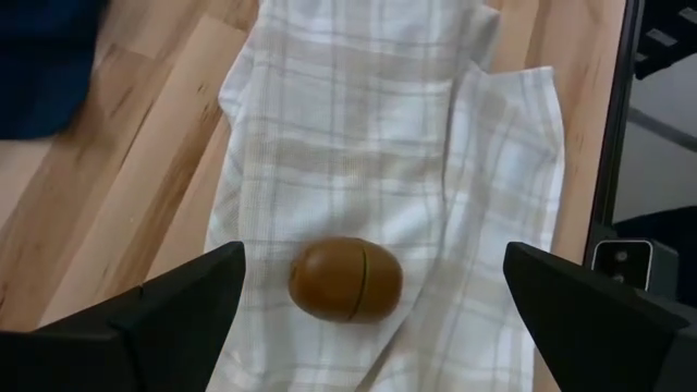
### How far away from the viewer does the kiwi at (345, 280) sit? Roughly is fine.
Approx. 0.19 m.

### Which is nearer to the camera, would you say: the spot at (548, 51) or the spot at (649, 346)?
The spot at (649, 346).

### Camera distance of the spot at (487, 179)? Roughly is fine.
Approx. 0.28 m.

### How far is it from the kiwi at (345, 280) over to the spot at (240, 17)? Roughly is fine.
Approx. 0.22 m.

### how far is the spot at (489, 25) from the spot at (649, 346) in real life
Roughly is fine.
Approx. 0.28 m.

